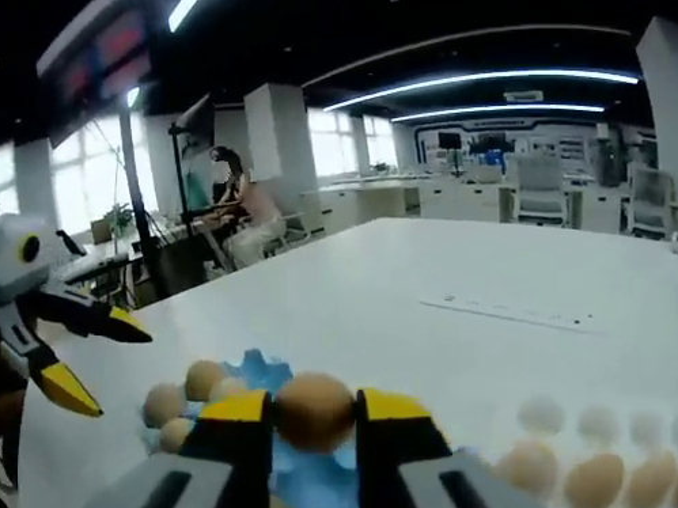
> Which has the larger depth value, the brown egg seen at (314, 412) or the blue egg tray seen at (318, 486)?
The blue egg tray.
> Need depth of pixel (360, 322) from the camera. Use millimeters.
Roughly 386 mm.
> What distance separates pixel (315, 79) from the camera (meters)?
Roughly 3.940 m.
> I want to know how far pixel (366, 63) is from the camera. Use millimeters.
Roughly 3539 mm.
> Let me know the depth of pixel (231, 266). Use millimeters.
Roughly 2050 mm.
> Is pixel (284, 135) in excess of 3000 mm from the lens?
Yes.
